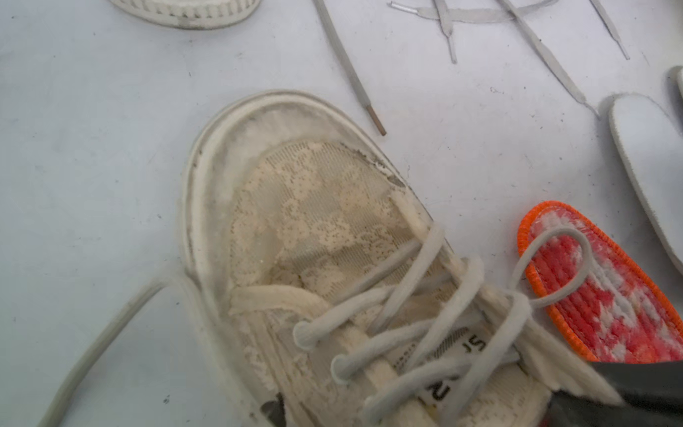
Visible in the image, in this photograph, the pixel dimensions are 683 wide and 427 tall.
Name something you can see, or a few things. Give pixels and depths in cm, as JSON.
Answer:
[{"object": "matching insole", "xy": [606, 299], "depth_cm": 16.8}]

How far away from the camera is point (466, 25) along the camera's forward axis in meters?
0.218

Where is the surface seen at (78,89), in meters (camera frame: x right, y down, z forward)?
(-0.110, -0.050, 0.171)

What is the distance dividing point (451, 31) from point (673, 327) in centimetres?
22.1

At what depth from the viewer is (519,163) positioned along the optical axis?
195mm

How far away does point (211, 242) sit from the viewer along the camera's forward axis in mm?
109

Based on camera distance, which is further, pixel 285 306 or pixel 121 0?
pixel 121 0

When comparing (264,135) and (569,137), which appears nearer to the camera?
(264,135)

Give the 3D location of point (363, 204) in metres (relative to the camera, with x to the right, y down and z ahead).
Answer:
(0.010, -0.003, 0.126)

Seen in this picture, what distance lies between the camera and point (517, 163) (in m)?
0.195

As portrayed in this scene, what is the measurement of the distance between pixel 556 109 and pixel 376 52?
0.425 ft

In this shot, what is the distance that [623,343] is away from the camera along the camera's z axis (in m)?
0.158

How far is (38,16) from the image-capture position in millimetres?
177

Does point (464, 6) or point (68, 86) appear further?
point (464, 6)

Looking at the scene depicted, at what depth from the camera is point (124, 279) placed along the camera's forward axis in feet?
0.500

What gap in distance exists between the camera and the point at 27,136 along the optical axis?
0.163m

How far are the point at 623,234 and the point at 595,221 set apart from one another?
0.024 m

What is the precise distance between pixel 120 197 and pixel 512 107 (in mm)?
216
